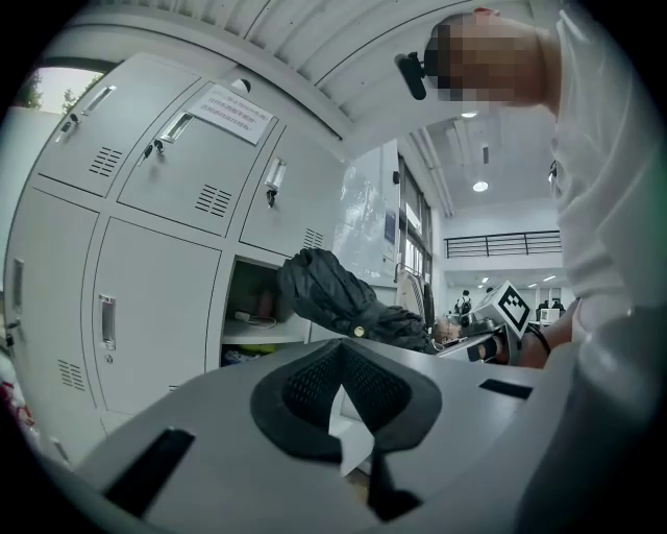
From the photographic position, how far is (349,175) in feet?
2.37

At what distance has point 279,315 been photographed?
0.68 m

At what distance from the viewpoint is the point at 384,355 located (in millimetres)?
81

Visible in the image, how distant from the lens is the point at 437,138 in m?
2.96

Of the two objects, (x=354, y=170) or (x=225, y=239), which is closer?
(x=225, y=239)

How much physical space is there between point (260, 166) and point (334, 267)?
1.218 feet

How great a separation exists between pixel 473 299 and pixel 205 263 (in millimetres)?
7053

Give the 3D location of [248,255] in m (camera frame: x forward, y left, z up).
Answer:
(0.353, 0.209, 0.024)

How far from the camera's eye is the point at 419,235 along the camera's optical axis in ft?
11.42

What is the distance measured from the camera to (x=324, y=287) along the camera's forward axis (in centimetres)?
19.9

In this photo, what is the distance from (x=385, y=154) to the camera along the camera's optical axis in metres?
1.96

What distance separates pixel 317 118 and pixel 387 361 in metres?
1.69

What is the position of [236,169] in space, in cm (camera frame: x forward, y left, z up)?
(32.2, 24.9, 24.0)

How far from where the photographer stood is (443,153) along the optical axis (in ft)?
10.88

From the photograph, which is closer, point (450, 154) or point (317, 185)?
point (317, 185)

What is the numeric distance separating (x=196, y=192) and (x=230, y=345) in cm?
55.2

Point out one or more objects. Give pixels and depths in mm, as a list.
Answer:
- umbrella (339, 301): 198 mm

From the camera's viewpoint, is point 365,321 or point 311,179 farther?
point 311,179
